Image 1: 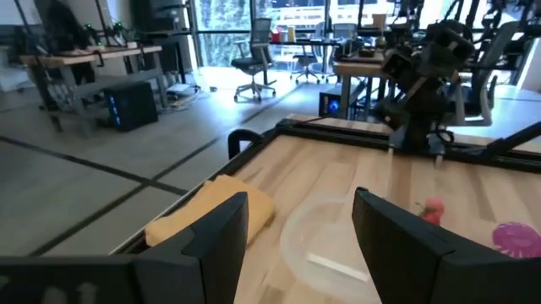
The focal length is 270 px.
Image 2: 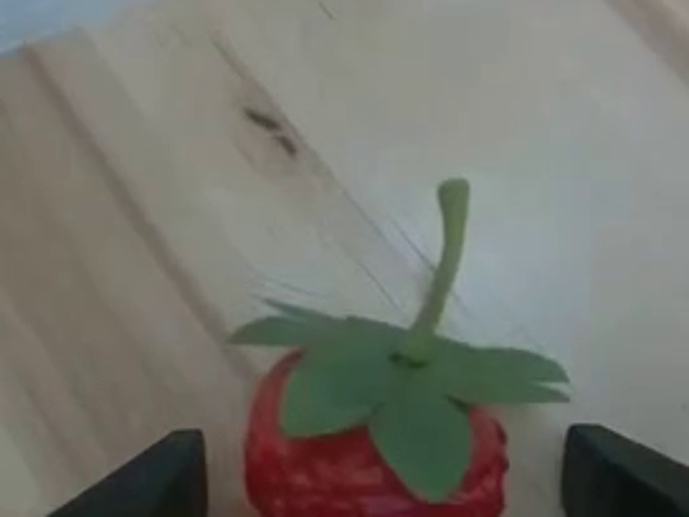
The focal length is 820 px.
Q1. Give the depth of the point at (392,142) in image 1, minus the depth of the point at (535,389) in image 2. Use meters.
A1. 0.57 m

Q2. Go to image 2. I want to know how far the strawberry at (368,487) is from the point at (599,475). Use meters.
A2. 0.03 m

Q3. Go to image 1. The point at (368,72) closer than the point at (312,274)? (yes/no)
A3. no

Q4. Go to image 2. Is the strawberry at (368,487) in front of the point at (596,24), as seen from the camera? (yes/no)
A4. yes

